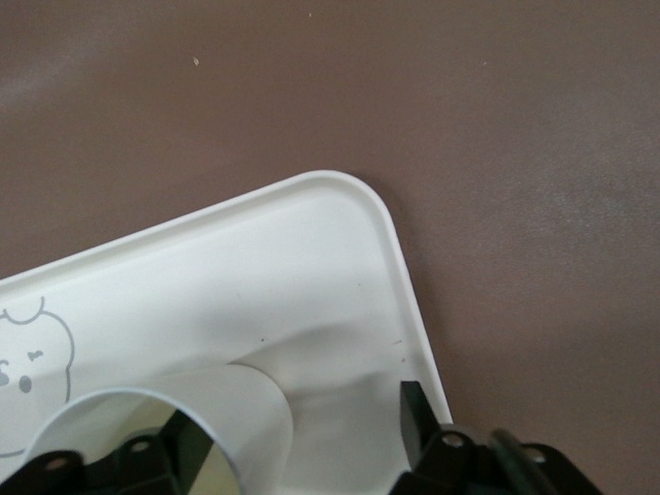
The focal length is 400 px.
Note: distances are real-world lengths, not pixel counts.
Point (557, 210) and point (301, 200) sit about 0.115 m from each other.
The direct distance between point (393, 19) and point (423, 242) works out to 0.109 m.
distance from point (292, 362) to point (295, 96) is roughly 0.131 m
Point (295, 96) lies at roughly 0.199 m from the camera.
